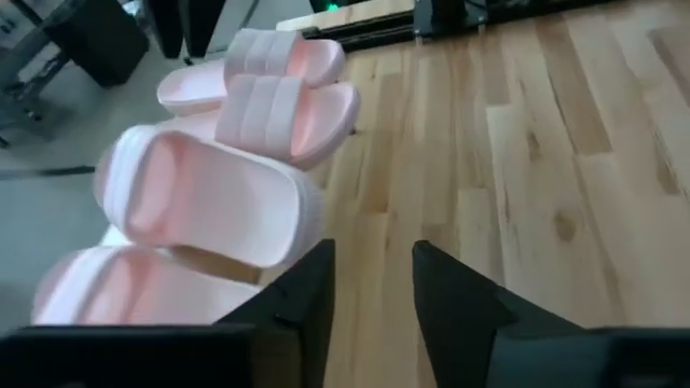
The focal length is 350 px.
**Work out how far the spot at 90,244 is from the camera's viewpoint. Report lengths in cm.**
192.5

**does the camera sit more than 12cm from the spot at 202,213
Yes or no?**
yes

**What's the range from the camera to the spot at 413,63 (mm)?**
631

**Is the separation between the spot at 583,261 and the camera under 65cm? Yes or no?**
yes

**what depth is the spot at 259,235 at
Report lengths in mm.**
271

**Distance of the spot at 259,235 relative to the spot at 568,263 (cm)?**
31.2

